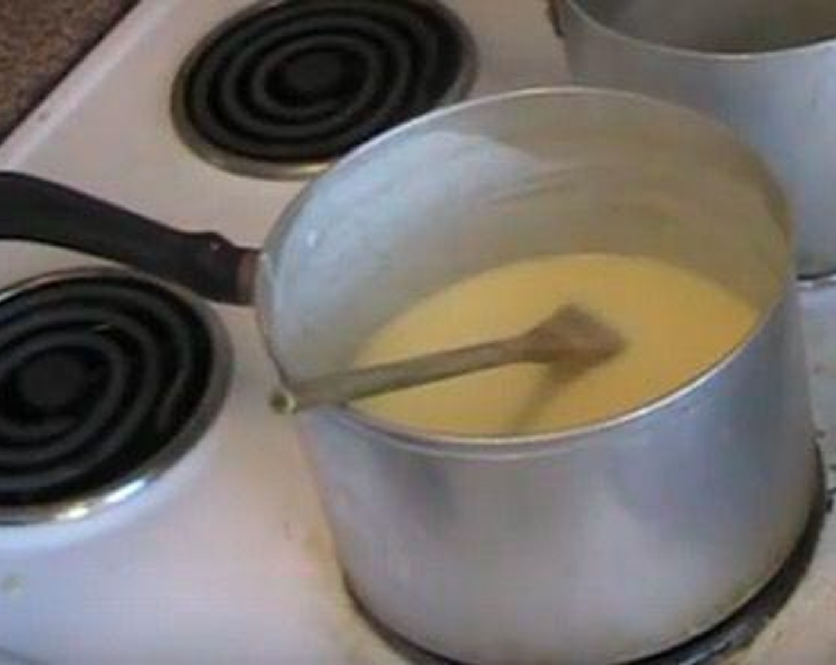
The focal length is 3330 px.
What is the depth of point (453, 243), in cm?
151.6
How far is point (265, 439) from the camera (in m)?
1.546
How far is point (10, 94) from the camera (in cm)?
177.5
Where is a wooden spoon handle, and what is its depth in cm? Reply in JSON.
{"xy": [398, 374], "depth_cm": 138.4}
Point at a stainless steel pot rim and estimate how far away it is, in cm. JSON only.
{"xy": [510, 441], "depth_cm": 129.5}
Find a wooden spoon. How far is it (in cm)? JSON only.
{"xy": [431, 367], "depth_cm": 139.3}
